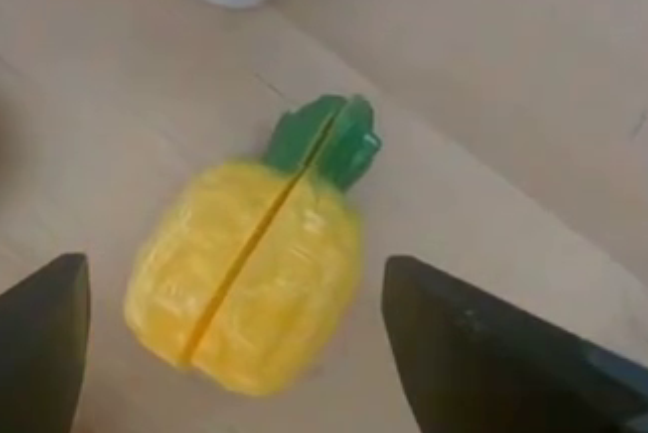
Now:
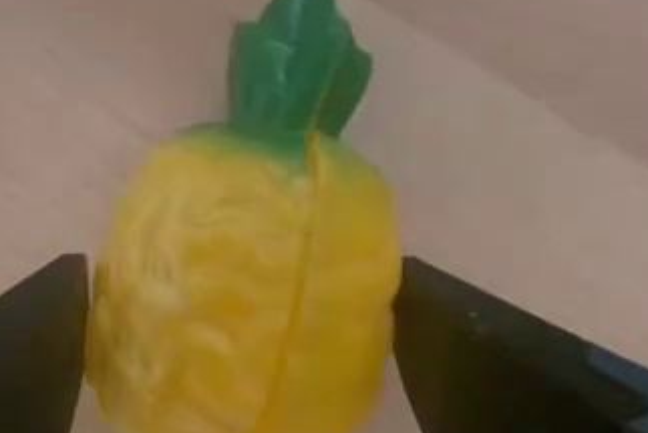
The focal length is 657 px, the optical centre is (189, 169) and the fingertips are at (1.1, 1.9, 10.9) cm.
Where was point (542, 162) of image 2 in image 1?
[475, 203]
